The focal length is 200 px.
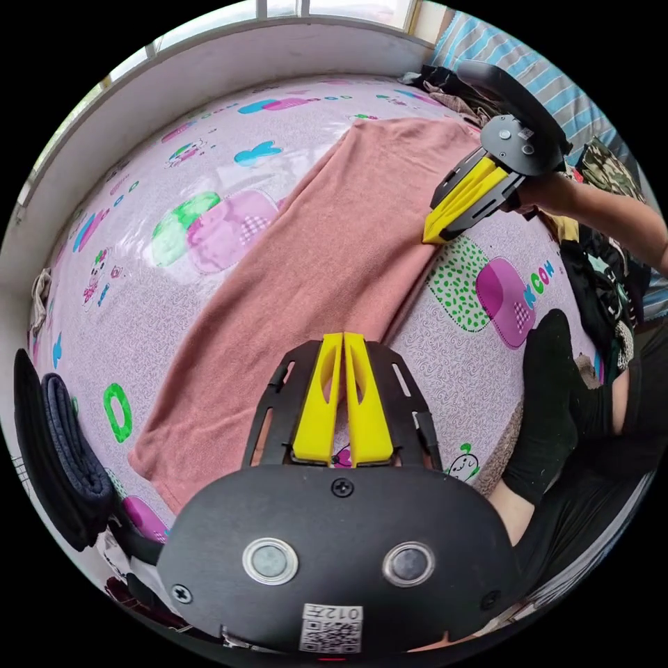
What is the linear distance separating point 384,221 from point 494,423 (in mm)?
358

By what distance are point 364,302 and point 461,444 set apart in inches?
9.83

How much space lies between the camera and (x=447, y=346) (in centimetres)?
24.6

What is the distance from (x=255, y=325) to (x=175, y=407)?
16.1cm

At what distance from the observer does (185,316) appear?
234 mm

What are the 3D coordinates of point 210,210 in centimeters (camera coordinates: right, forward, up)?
(-23.1, 26.8, 23.5)

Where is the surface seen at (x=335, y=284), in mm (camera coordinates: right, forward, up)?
(-1, 234, 67)

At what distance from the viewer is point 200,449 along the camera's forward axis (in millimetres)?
191

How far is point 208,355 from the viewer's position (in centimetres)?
21.3

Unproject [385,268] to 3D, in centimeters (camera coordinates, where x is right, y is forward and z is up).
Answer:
(6.5, 24.4, 9.3)

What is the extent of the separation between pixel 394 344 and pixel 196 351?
0.25 meters

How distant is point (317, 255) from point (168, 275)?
25.4 cm

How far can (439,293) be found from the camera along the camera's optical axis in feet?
0.84

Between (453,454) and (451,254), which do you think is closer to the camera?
(453,454)

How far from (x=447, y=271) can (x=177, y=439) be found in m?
0.46

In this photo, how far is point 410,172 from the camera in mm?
292

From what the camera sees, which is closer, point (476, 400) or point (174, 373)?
point (174, 373)

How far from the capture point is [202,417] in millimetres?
200

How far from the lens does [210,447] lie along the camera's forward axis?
19.3 centimetres

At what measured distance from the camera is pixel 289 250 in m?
0.24

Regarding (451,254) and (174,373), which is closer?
(174,373)
